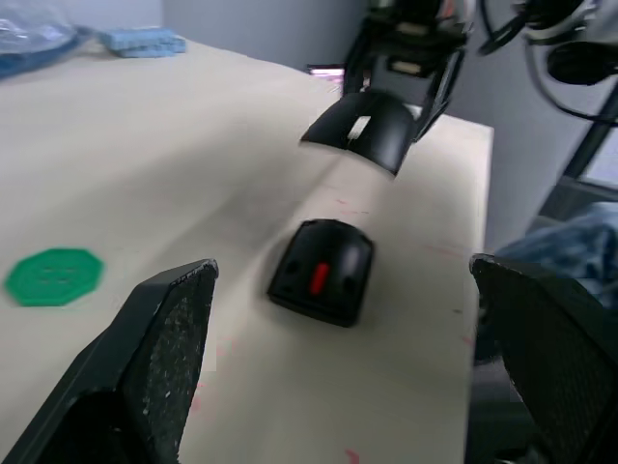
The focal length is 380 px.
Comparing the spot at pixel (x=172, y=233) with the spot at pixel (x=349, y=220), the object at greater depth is the spot at pixel (x=349, y=220).
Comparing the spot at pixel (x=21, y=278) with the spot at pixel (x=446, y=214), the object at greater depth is the spot at pixel (x=446, y=214).
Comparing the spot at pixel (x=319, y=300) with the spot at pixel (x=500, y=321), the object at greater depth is the spot at pixel (x=319, y=300).
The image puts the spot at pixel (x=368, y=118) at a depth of 23.2 cm.
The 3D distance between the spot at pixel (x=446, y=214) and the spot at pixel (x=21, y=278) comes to 35.6 cm.
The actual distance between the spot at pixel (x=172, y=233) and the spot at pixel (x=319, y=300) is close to 12.4 cm.
